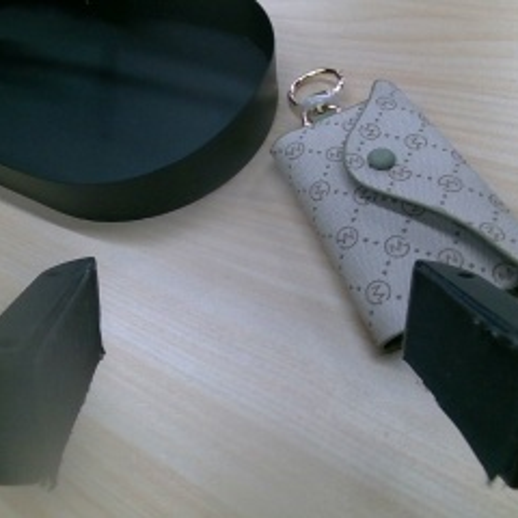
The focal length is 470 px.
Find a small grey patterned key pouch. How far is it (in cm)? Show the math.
Pixel: (400, 206)
Edges: (326, 246), (468, 168)
Span in the image = √((468 − 326)² + (246 − 168)²) = 162 px
True span ≈ 6.0 cm
Depth = focal length × true span ÷ span in the image = 470 × 6.0 ÷ 162 = 17.4 cm
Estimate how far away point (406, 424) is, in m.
0.157
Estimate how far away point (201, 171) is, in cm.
20.9
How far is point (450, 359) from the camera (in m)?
0.084
